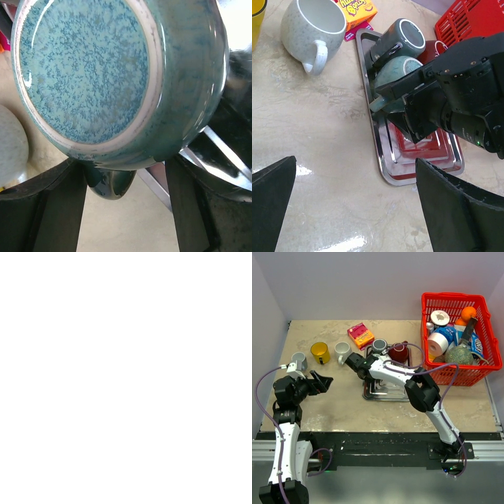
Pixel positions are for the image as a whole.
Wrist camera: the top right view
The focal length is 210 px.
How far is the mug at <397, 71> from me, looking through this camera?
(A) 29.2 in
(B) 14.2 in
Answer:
B
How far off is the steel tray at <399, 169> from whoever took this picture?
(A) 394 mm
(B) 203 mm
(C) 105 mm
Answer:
A
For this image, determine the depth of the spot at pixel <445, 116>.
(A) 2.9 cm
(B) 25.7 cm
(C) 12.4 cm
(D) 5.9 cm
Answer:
B
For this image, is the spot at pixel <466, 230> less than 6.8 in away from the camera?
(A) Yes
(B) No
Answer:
A
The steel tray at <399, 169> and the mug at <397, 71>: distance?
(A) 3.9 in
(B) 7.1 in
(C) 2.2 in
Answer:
B
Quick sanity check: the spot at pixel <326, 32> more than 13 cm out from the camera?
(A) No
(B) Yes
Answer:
B
